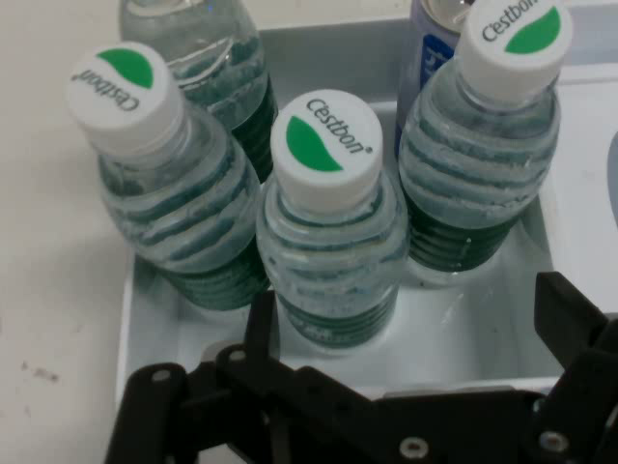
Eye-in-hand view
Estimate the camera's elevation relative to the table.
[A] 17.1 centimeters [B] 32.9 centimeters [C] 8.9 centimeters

[B] 32.9 centimeters

